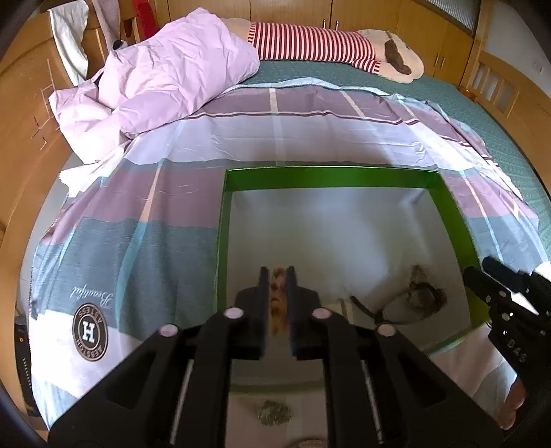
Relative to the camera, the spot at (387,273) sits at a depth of 0.221 meters.
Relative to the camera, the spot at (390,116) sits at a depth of 0.418 meters.
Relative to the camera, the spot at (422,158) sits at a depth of 0.338 meters.
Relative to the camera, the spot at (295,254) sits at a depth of 0.234 meters.
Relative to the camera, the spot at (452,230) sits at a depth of 0.196 meters.
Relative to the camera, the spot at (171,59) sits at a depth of 0.330 meters.
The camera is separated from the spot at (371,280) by 0.218 meters.
